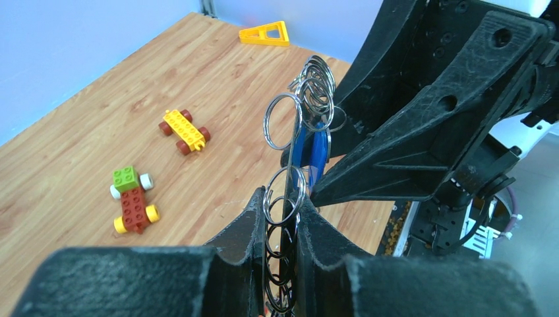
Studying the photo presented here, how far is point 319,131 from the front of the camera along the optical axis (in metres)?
0.14

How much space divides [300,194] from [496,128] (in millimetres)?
364

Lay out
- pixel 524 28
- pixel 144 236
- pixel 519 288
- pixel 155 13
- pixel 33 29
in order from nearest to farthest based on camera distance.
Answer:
pixel 519 288 → pixel 524 28 → pixel 144 236 → pixel 33 29 → pixel 155 13

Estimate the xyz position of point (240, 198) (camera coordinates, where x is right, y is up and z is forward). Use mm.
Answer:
(-74, -63, 484)

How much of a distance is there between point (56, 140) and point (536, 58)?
0.71 meters

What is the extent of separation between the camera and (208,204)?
47.8 centimetres

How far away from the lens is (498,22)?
0.12 m

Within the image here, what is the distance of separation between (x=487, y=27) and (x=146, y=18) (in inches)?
31.44

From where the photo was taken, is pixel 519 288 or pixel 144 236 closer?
pixel 519 288

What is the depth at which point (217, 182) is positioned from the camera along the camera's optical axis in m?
0.50

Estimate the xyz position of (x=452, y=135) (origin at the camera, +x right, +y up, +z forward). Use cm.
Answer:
(8.8, 1.4, 14.8)

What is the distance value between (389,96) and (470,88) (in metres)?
0.06

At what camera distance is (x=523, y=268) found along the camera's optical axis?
1.375 feet

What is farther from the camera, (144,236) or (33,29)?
(33,29)

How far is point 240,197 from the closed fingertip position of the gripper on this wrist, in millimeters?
348

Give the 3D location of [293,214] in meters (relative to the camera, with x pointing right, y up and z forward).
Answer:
(0.003, -0.021, 0.111)

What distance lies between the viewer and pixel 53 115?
59.2cm

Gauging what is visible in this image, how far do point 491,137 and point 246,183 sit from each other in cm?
36.7

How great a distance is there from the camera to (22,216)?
46.4 centimetres

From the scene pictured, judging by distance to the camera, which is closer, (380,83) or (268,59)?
(380,83)

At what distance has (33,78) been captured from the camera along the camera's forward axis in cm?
55.7

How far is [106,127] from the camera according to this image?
0.57 metres

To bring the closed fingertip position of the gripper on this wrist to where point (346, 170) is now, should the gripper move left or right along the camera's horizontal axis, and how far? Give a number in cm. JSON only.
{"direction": "right", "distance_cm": 3.2}

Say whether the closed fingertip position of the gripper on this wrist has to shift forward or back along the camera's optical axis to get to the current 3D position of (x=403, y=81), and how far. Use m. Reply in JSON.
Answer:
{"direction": "forward", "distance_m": 0.024}

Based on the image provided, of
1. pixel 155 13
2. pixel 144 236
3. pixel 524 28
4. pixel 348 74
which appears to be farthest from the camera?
pixel 155 13

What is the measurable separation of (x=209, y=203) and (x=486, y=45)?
433 mm

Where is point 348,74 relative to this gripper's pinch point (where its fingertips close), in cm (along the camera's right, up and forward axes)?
(3.9, 6.8, 1.7)
